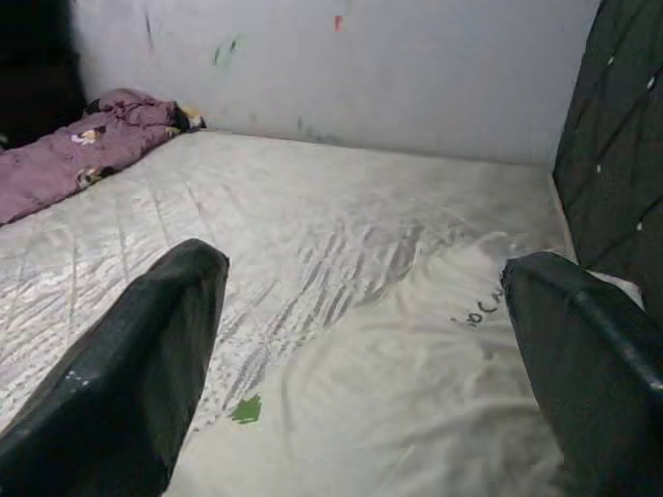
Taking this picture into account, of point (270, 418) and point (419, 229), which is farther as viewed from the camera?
point (419, 229)

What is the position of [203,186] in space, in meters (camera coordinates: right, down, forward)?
(-0.358, -0.172, 1.182)

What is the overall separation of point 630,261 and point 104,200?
1.170 m

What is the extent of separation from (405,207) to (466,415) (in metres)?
0.730

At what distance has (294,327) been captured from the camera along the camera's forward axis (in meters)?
0.714

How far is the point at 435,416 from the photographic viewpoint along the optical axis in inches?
15.12

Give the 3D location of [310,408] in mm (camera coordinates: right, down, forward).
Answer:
(-21, 158, 421)

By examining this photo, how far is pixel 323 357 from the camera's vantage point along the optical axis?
1.580 feet

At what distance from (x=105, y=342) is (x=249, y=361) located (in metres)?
0.623

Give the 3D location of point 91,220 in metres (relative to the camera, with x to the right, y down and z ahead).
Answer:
(-0.587, -0.067, 1.035)

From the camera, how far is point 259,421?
427 mm

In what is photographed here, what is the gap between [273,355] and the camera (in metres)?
0.664

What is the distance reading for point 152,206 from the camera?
1.091 meters

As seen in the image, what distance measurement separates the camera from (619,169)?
705 millimetres

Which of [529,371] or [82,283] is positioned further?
[82,283]

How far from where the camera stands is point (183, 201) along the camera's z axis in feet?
3.642

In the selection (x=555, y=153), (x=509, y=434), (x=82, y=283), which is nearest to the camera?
(x=509, y=434)

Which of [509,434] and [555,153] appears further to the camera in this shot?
[555,153]

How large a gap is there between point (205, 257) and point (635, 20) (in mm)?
961

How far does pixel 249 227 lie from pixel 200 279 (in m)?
0.930

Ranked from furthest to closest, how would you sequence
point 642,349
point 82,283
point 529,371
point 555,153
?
point 555,153
point 82,283
point 529,371
point 642,349

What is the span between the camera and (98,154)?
132.7 centimetres

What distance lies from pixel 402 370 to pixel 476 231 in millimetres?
611
